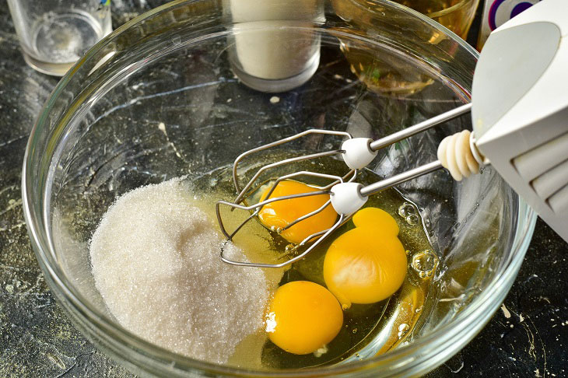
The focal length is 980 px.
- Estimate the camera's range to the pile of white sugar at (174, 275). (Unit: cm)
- 47.4 centimeters from the camera.
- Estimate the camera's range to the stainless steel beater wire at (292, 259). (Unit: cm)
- 48.3 centimeters from the camera.
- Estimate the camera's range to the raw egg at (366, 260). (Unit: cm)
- 48.6 centimeters from the camera.
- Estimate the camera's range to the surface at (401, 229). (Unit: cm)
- 51.9 centimeters from the camera.
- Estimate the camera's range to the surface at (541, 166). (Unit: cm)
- 38.2 centimeters from the camera.
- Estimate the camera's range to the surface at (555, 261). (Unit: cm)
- 52.2 centimeters from the camera.
